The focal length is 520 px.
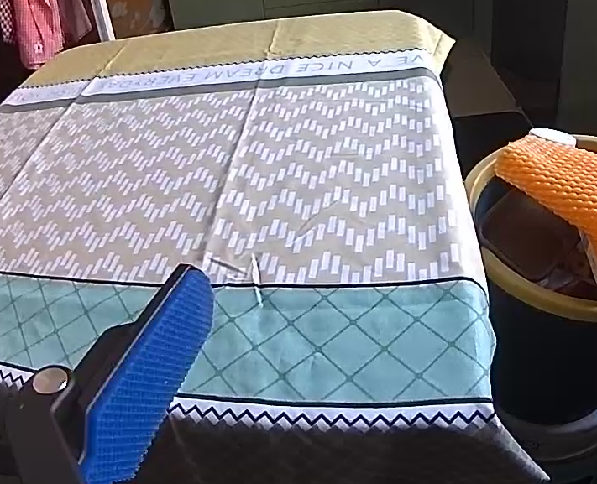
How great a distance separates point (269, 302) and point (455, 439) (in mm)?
139

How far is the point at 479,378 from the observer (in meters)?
0.26

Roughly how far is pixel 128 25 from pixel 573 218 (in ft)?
5.60

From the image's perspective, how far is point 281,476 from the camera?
27.6cm

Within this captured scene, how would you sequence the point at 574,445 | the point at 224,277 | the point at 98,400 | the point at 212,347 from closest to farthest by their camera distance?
the point at 98,400
the point at 212,347
the point at 224,277
the point at 574,445

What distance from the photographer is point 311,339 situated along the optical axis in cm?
29.9

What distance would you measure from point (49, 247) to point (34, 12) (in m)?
1.31

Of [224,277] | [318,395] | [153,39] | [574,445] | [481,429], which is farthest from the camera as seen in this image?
[153,39]

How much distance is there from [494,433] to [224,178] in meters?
0.29

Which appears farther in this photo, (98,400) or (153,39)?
(153,39)

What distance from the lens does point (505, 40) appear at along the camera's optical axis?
1.58m

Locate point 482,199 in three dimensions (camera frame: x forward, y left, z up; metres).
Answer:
(0.452, -0.168, 0.037)

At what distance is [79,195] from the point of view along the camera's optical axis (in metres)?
0.45

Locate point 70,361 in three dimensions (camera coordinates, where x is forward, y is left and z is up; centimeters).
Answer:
(31.1, 15.1, -8.4)

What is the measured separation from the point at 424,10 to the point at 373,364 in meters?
2.00

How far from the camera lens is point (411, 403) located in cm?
25.7

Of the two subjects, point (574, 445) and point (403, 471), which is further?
point (574, 445)

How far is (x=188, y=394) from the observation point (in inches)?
11.16

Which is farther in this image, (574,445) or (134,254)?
(574,445)

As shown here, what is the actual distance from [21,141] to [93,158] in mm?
143

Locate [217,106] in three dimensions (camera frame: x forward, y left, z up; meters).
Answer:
(0.526, 0.087, 0.138)

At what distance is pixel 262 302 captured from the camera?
32.7 cm

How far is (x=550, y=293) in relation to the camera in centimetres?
33.5
